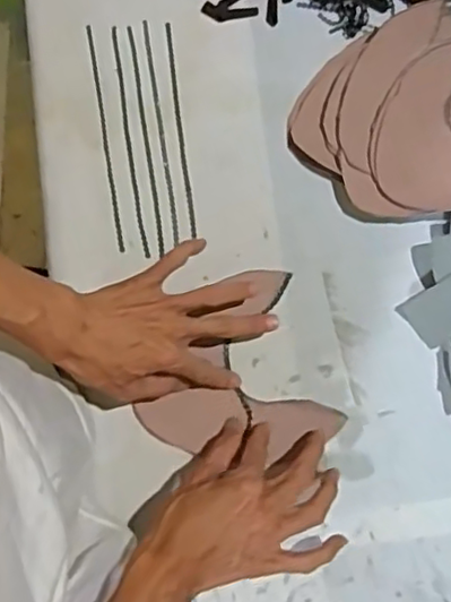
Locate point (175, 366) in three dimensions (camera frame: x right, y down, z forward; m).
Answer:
(-0.040, 0.048, 0.570)

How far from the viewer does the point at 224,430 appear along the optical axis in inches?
24.48

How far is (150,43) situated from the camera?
67.1 centimetres

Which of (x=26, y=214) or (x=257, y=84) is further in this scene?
(x=26, y=214)

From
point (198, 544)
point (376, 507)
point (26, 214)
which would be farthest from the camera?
point (26, 214)

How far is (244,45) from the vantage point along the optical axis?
2.212 feet

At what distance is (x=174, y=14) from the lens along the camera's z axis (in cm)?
67.2

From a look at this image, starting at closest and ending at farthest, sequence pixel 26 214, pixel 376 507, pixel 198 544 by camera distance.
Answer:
pixel 198 544 < pixel 376 507 < pixel 26 214

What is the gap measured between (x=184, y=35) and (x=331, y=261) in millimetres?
273

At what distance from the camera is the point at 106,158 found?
66.4 cm

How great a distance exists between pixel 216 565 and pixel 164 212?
306 millimetres

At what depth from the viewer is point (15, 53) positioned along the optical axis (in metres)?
1.444

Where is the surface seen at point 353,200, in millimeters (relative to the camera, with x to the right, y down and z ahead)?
(120, -97, 643)

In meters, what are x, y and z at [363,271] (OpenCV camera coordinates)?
(0.129, -0.032, 0.649)

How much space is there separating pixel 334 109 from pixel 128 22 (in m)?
0.227

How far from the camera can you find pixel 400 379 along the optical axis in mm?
642

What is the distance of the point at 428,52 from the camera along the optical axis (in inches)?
25.49

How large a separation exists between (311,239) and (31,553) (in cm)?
36.4

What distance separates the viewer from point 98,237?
2.136 ft

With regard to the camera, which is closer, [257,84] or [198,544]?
[198,544]

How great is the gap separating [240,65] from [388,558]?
0.472 m

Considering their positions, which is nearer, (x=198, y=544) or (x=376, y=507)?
(x=198, y=544)

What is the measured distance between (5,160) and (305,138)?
1.051 meters
